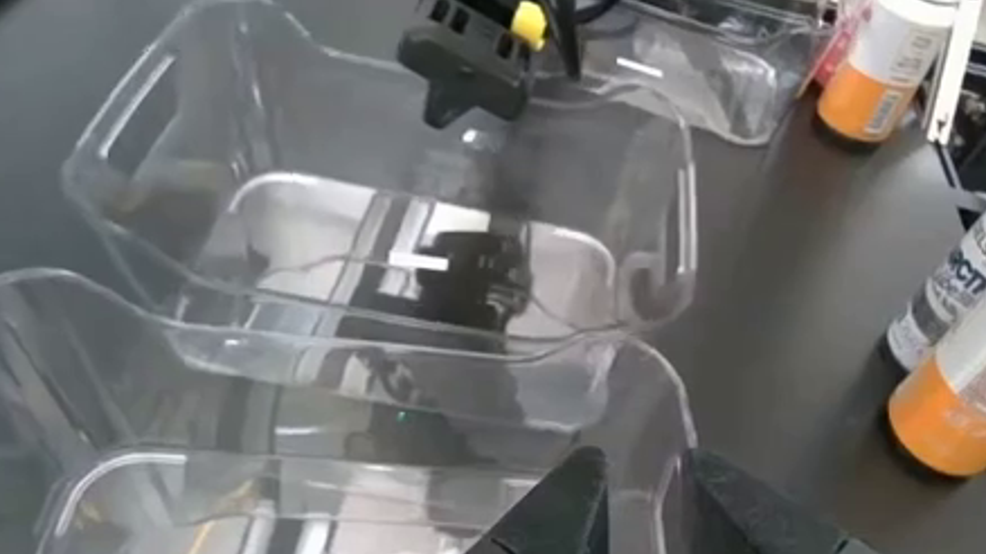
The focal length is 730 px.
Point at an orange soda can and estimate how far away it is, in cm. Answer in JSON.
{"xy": [908, 14], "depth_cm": 53.3}
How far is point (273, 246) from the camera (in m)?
0.407
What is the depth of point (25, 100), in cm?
43.6
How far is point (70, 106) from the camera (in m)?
0.441
